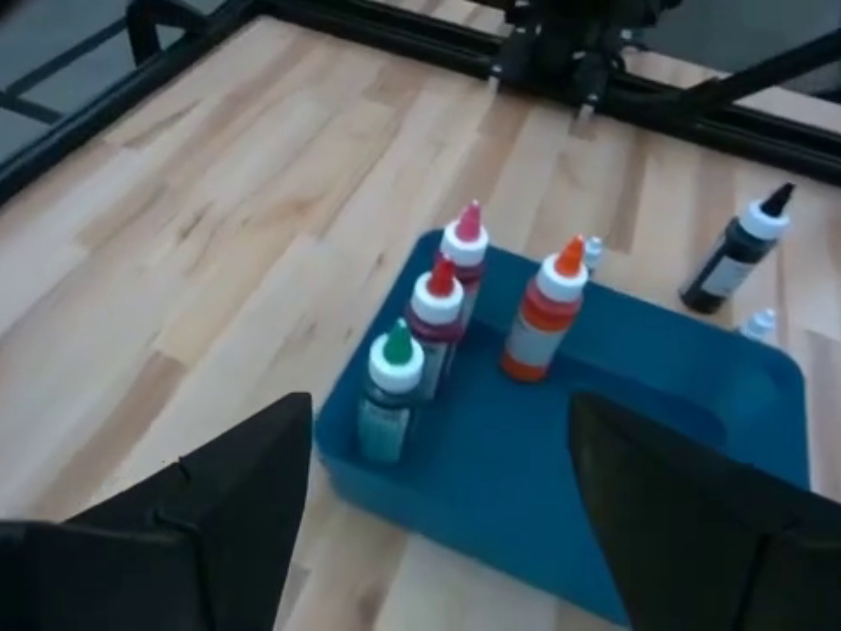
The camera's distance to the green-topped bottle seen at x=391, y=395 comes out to twenty-nine centimetres.
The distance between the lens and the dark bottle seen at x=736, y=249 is forty-one centimetres.
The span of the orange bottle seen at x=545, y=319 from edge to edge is three centimetres.
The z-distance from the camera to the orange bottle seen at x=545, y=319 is thirty-five centimetres.
